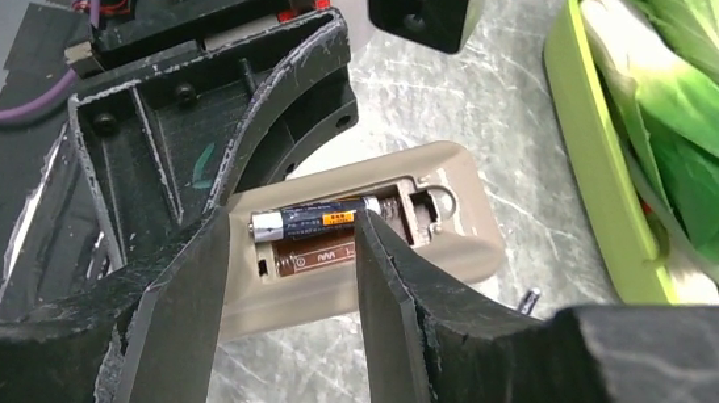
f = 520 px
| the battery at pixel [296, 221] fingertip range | 0.8 inches |
